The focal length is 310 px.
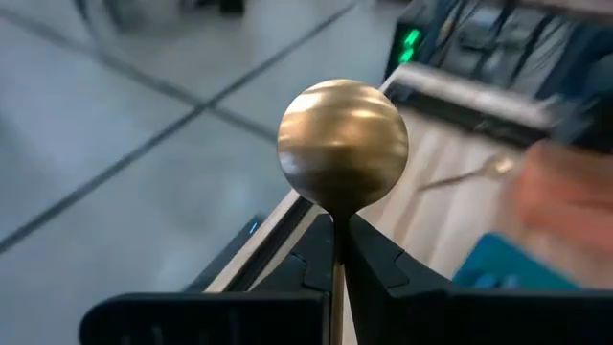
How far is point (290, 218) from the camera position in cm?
45.8

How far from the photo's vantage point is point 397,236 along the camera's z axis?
44.8 centimetres

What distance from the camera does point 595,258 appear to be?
431 mm

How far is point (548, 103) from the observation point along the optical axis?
0.660 meters

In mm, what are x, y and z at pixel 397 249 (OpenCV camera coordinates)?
(22, 18, 76)

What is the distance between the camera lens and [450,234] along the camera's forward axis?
45.3cm

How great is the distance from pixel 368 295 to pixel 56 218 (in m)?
1.879

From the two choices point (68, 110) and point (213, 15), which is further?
point (213, 15)

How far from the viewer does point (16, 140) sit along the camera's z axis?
1.839 meters

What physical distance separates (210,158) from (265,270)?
4.897 ft

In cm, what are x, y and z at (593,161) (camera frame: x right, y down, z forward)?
(46.9, -2.2, 50.5)

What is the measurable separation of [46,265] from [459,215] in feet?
5.355

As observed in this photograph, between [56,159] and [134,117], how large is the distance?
1.642ft

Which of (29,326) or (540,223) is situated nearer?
(540,223)

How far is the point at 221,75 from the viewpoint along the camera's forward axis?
242.3 centimetres

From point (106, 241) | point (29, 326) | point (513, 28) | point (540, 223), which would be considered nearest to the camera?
point (540, 223)

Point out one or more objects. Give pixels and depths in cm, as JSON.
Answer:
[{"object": "gold-toned spoon", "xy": [342, 144], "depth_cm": 8.7}]

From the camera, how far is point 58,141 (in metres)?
1.845
